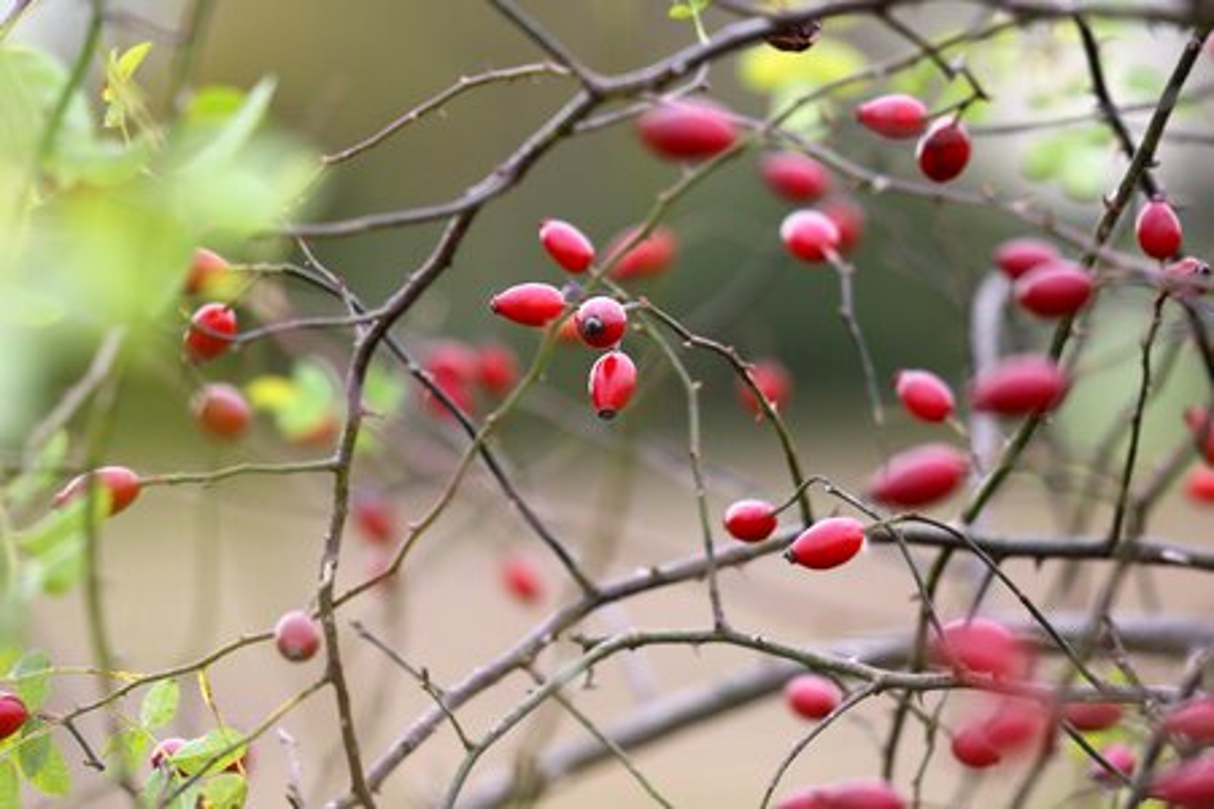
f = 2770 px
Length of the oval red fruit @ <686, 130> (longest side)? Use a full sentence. End to end, the oval red fruit @ <686, 130> spans about 2.1 cm.
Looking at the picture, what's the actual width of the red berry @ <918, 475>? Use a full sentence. The width of the red berry @ <918, 475> is 1.0 cm.
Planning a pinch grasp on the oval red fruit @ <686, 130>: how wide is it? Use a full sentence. To grasp the oval red fruit @ <686, 130>, the gripper must open about 1.2 cm.
